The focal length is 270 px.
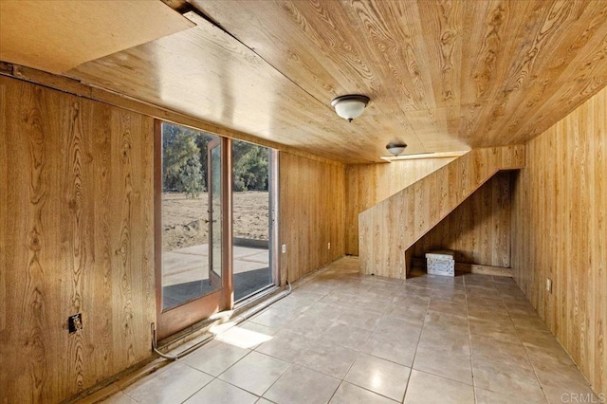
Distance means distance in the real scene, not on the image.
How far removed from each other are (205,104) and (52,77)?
92 centimetres

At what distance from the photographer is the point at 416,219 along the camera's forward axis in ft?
14.1

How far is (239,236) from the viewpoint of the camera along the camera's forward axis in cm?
852

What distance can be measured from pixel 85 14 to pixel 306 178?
3676 mm

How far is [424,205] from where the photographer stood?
4.25 metres

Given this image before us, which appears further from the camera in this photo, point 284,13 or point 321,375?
point 321,375

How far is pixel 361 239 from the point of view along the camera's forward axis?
4.78 metres

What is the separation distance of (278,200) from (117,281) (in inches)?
87.4

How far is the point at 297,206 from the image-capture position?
4328 millimetres

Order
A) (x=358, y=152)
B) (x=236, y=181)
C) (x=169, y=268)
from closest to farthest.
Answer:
(x=169, y=268) → (x=358, y=152) → (x=236, y=181)

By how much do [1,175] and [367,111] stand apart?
2.51 metres

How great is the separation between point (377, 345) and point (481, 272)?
3.30 metres

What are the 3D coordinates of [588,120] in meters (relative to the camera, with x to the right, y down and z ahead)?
(2.12, -0.60, 2.02)

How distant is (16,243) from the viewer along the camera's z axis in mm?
1541

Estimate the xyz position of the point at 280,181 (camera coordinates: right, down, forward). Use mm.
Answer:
(-335, -294, 3910)

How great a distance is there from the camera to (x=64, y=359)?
1.73 m

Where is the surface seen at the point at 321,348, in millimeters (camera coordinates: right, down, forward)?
(154, 1288, 2383)

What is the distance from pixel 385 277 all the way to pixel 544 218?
2.27m

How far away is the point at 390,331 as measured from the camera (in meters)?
2.68

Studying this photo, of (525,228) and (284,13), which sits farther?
(525,228)

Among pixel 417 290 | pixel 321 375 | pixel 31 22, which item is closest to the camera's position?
pixel 31 22

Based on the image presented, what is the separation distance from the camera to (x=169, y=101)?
2.16 m

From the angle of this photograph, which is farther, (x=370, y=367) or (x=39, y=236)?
(x=370, y=367)
